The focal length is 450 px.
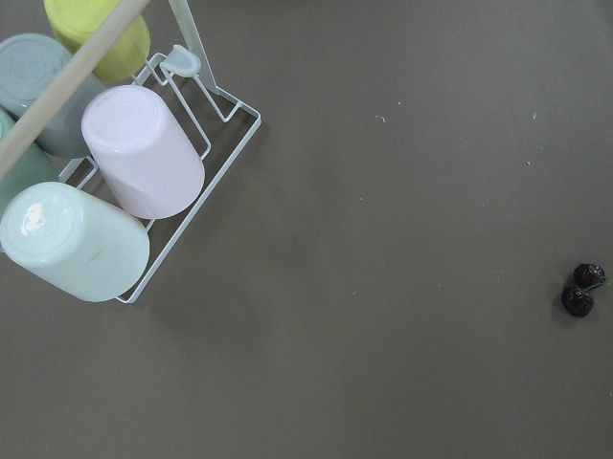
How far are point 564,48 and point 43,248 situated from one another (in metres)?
0.55

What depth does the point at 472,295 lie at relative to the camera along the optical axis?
1.435 feet

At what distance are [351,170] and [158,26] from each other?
26.5cm

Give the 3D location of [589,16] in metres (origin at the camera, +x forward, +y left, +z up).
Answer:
(0.506, -0.323, 0.247)

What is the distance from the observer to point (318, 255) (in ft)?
1.45

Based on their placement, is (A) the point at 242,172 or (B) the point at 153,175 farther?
(A) the point at 242,172

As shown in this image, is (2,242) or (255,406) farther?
(255,406)

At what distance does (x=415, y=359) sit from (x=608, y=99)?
35.5 centimetres

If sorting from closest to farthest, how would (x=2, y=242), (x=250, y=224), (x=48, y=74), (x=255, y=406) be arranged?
(x=2, y=242), (x=48, y=74), (x=255, y=406), (x=250, y=224)

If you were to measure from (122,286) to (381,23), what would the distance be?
1.271ft

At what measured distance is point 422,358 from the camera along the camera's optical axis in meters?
0.42

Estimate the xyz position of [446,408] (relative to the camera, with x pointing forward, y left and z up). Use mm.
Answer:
(415, -130, -165)

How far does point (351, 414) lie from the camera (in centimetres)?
41.1

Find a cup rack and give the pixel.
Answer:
(195, 54)

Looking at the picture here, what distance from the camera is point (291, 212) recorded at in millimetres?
448

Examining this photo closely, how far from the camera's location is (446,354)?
0.42 m

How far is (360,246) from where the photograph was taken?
44.4cm

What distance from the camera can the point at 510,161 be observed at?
467 mm
